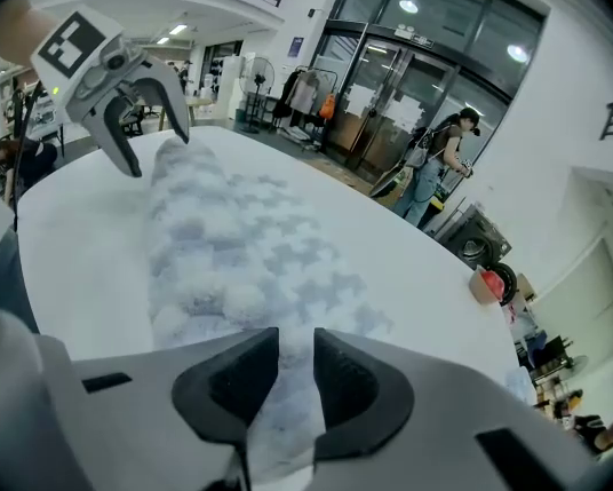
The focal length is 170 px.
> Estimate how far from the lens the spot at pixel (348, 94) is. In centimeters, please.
around 263.7 centimeters
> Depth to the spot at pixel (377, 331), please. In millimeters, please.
around 177 millimeters
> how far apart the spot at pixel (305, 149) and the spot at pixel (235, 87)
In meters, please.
around 2.502 meters
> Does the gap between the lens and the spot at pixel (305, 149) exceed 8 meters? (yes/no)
no
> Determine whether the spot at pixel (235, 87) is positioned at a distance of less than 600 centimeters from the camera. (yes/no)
yes
